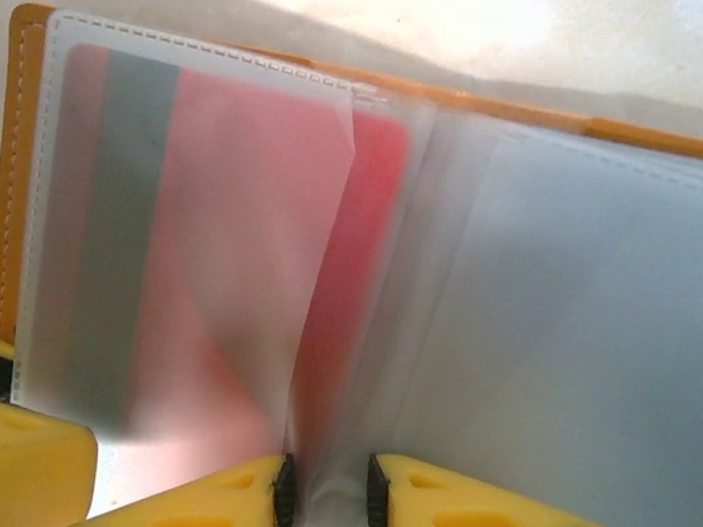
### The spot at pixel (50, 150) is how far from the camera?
8.2 centimetres

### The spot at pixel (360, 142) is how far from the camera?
8.0 centimetres

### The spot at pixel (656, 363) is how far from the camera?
7.5 centimetres

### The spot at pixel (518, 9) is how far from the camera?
8.3 centimetres

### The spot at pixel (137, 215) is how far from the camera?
8.5 centimetres

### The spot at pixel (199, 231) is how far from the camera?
8.4 centimetres

